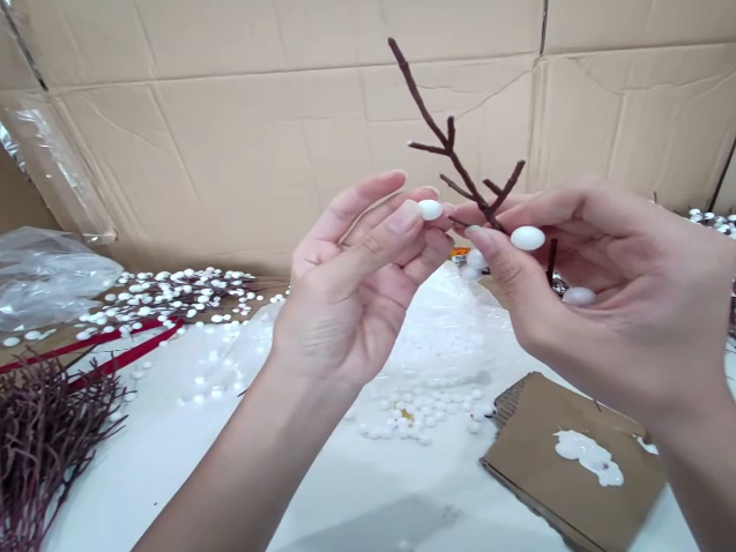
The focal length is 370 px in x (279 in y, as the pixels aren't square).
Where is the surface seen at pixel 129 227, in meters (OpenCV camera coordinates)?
(-0.427, -0.118, 0.705)

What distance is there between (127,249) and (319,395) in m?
0.730

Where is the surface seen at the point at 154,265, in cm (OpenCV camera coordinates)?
(-41.8, -3.0, 77.6)

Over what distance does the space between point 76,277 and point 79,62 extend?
408 millimetres

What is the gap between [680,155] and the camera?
1.717 ft

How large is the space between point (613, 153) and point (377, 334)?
599 millimetres

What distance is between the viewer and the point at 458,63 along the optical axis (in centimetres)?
47.2

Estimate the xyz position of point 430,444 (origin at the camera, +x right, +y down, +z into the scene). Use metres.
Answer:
(0.059, 0.203, 0.358)

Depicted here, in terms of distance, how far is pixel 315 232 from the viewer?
181mm

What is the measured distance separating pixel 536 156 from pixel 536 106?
9.7 cm

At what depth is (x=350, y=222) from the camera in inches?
6.90

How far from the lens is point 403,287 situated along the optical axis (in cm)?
18.1

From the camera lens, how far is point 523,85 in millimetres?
475

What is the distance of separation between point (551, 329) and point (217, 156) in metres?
0.635

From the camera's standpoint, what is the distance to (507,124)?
20.24 inches

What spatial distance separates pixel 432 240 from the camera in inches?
6.11

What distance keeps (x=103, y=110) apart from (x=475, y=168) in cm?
57.3

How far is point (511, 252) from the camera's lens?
0.411 feet
